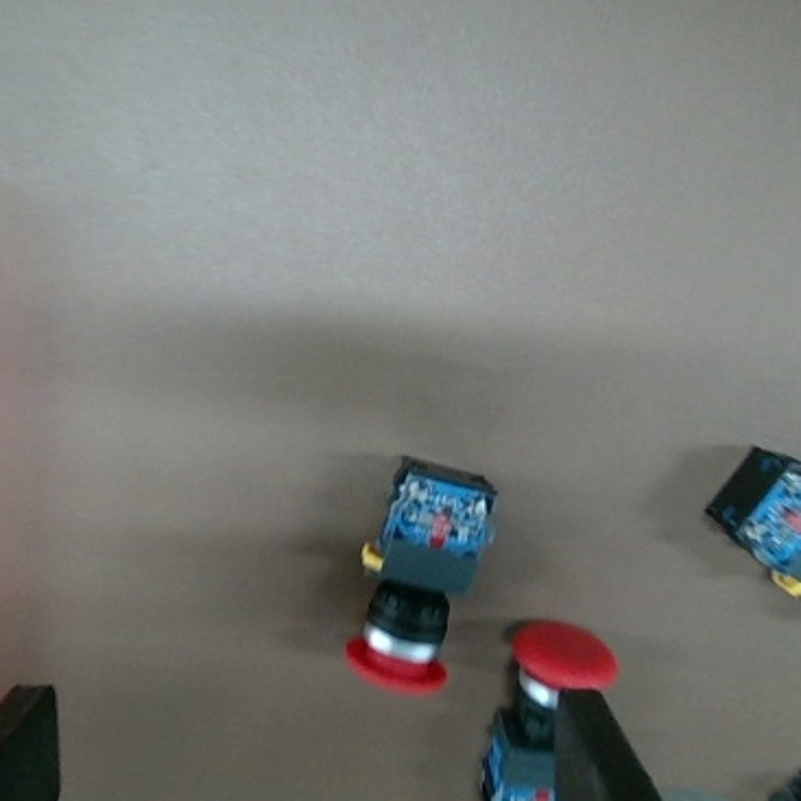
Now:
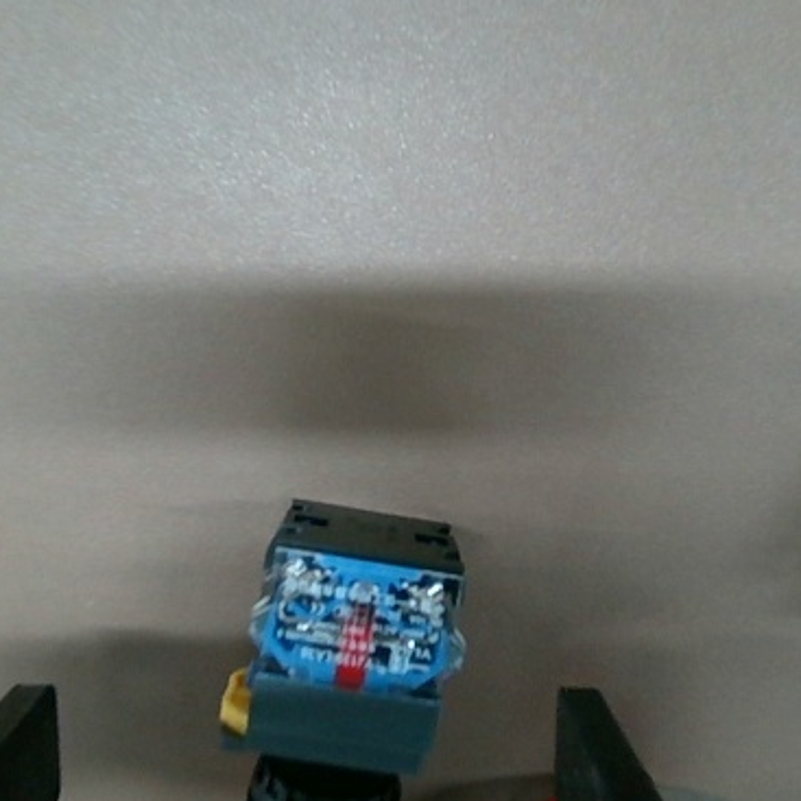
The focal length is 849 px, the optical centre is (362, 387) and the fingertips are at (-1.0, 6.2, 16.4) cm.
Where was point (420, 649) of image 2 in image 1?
[472, 531]
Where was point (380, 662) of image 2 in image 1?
[452, 536]
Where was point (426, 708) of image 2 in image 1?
[471, 561]
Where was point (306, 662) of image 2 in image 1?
[416, 533]
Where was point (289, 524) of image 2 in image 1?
[407, 466]
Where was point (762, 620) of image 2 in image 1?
[641, 541]
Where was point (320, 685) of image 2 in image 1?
[422, 546]
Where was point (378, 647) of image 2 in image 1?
[452, 528]
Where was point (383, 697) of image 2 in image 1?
[451, 554]
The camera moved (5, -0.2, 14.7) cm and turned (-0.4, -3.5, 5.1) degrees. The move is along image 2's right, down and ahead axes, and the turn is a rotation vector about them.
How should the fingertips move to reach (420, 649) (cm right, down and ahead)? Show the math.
Same point in image 1: (472, 531)
Lens distortion: small
Corrected for the turn = (472, 531) rotated by (0.4, 3.5, -5.1) degrees = (537, 514)
Shift in y = 514 − 649 = -135 px
Pixels from centre = 514 − 387 = 127 px
Depth = (focal length × move down − pixels from centre × move ahead) ÷ shift = (849 × (-0.2) − 127 × 14.7) ÷ (-135) = (-169.8 − 1866.9) ÷ (-135) = -2036.7 ÷ (-135) = 15.1 cm
Right of the camera = (x − centre x) × depth ÷ focal length = (420 − 362) × 15.1 ÷ 849 = 1.0 cm
Down from the camera = (y − centre y) × depth ÷ focal length = (649 − 387) × 15.1 ÷ 849 = 4.7 cm
From the fingertips = (right, down, depth) − fingertips = (1.0, 4.7, 15.1) − (-1.0, 6.2, 16.4) = (2.0, -1.5, -1.3) cm
Between the fingers? maybe
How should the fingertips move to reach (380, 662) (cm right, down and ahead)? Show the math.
Same point in image 1: (452, 536)
Lens distortion: small
Corrected for the turn = (452, 536) rotated by (0.4, 3.5, -5.1) degrees = (517, 520)
Shift in y = 520 − 662 = -142 px
Pixels from centre = 520 − 387 = 133 px
Depth = (focal length × move down − pixels from centre × move ahead) ÷ shift = (849 × (-0.2) − 133 × 14.7) ÷ (-142) = (-169.8 − 1955.1) ÷ (-142) = -2124.9 ÷ (-142) = 15.0 cm
Right of the camera = (x − centre x) × depth ÷ focal length = (380 − 362) × 15.0 ÷ 849 = 0.3 cm
Down from the camera = (y − centre y) × depth ÷ focal length = (662 − 387) × 15.0 ÷ 849 = 4.9 cm
From the fingertips = (right, down, depth) − fingertips = (0.3, 4.9, 15.0) − (-1.0, 6.2, 16.4) = (1.3, -1.3, -1.4) cm
Between the fingers? maybe
